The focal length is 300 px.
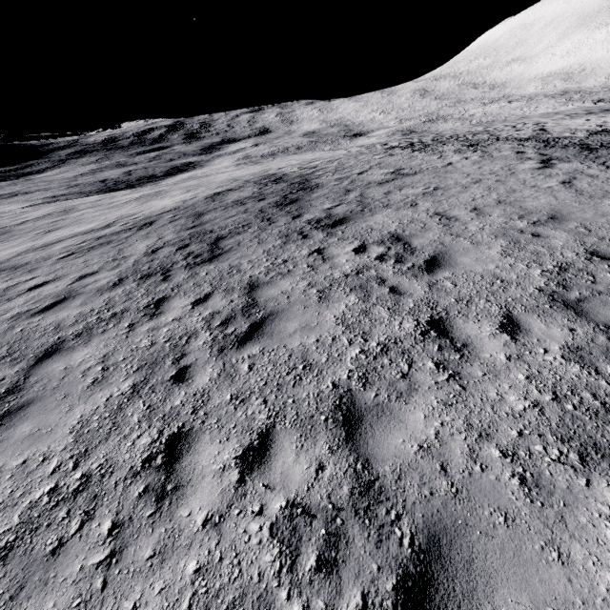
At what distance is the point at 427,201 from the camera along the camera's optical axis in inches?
419

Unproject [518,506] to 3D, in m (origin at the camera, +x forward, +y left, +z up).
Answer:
(2.68, -1.87, -1.77)

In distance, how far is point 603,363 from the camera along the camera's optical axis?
384 cm

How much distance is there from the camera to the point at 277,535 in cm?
275

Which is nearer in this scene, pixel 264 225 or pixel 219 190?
pixel 264 225

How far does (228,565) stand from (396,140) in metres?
43.1

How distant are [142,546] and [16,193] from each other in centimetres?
10235

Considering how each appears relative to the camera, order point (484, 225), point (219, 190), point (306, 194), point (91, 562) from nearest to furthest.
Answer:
point (91, 562), point (484, 225), point (306, 194), point (219, 190)

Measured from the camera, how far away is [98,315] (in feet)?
22.3

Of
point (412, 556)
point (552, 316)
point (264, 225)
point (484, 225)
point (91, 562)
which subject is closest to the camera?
point (412, 556)

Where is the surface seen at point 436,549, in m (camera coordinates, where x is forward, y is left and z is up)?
(2.51, -1.08, -2.01)

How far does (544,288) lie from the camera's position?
5.36 m

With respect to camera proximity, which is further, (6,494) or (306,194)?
(306,194)

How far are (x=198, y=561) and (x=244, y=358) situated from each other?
102 inches

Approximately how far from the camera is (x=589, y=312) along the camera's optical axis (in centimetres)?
469

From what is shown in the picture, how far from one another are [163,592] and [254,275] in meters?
5.80

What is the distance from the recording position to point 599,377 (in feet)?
12.1

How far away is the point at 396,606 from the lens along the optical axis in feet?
7.41

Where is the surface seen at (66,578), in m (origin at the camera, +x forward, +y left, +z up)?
(2.69, 2.11, -2.41)

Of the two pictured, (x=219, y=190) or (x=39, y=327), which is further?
(x=219, y=190)

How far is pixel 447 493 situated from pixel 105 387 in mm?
4857

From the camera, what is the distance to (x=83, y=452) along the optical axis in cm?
379

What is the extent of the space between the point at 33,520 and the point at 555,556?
4.83 m
